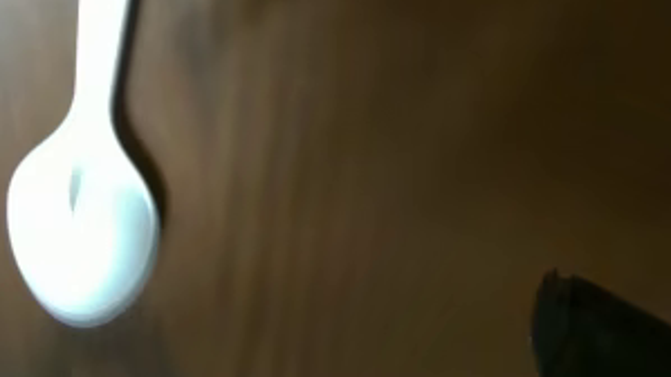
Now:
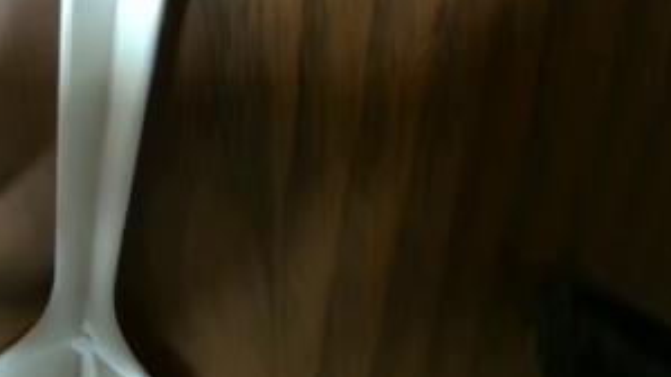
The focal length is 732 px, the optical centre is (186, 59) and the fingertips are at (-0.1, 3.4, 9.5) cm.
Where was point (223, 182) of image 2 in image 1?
[173, 36]
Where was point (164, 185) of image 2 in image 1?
[139, 37]
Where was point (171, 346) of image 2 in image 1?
[142, 141]
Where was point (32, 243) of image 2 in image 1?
[59, 73]
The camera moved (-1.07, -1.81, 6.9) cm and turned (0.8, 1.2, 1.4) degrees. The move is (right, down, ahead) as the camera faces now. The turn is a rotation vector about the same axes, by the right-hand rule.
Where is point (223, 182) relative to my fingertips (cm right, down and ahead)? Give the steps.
Same point in image 1: (173, 36)
Lens distortion: small
Without the rotation = (173, 36) rotated by (-0.8, -1.2, -1.4) degrees = (157, 47)
Parallax in y = 47 - 182 = -135 px
Pixels from centre = 47 - 59 = -12 px
Depth = (focal length * move down - pixels from centre * move ahead) / parallax = (732 * (-1.81) - (-12) * 6.9) / (-135) = (-1324.92 - (-82.8)) / (-135) = -1242.12 / (-135) = 9.2 cm
Right of the camera = (x - centre x) * depth / focal length = (223 - 186) * 9.2 / 732 = 0.5 cm
Down from the camera = (y - centre y) * depth / focal length = (182 - 59) * 9.2 / 732 = 1.5 cm
From the fingertips = (right, down, depth) - fingertips = (0.5, 1.5, 9.2) - (-0.1, 3.4, 9.5) = (0.6, -1.9, -0.3) cm
Between the fingers? maybe
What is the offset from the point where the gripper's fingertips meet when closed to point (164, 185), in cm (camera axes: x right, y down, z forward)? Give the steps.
Same point in image 1: (139, 37)
Lens distortion: small
Without the rotation = (139, 37) rotated by (-0.8, -1.2, -1.4) degrees = (123, 49)
Parallax in y = 49 - 185 = -136 px
Pixels from centre = 49 - 59 = -10 px
Depth = (focal length * move down - pixels from centre * move ahead) / parallax = (732 * (-1.81) - (-10) * 6.9) / (-136) = (-1324.92 - (-69)) / (-136) = -1255.92 / (-136) = 9.2 cm
Right of the camera = (x - centre x) * depth / focal length = (164 - 186) * 9.2 / 732 = -0.3 cm
Down from the camera = (y - centre y) * depth / focal length = (185 - 59) * 9.2 / 732 = 1.6 cm
From the fingertips = (right, down, depth) - fingertips = (-0.3, 1.6, 9.2) - (-0.1, 3.4, 9.5) = (-0.2, -1.8, -0.3) cm
Between the fingers? maybe
